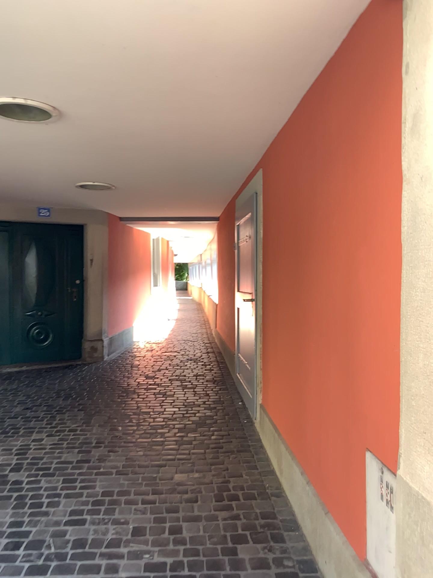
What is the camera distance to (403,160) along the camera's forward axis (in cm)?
128

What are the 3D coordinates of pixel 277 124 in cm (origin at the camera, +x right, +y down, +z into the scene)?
(35, -96, 283)

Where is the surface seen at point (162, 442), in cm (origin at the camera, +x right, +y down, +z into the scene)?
(-40, 114, 352)

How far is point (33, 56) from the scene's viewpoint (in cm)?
195

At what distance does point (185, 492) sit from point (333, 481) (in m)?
1.12

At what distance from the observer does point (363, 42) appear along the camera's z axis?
1.64 m

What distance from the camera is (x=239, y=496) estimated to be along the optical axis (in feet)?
8.95

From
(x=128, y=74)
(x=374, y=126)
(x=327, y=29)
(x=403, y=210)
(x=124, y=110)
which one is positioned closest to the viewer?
(x=403, y=210)

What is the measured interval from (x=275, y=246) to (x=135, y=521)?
181cm

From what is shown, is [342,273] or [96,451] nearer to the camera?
[342,273]

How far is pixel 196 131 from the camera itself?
298 centimetres

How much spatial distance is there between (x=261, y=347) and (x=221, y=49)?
2225 mm

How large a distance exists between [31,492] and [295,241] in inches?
82.1

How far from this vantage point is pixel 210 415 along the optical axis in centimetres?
415

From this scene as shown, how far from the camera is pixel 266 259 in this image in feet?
11.1

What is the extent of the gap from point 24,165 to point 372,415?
3.29 meters

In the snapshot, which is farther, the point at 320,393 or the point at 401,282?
the point at 320,393

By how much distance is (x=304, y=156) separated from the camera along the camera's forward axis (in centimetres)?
243

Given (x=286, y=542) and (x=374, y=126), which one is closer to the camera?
(x=374, y=126)

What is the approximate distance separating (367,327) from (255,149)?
6.89 feet

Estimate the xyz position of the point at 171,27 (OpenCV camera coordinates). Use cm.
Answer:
(-16, -93, 172)

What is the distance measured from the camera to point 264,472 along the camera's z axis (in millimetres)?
3047

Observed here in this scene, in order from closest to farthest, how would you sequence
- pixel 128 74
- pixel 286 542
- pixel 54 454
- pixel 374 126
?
1. pixel 374 126
2. pixel 128 74
3. pixel 286 542
4. pixel 54 454
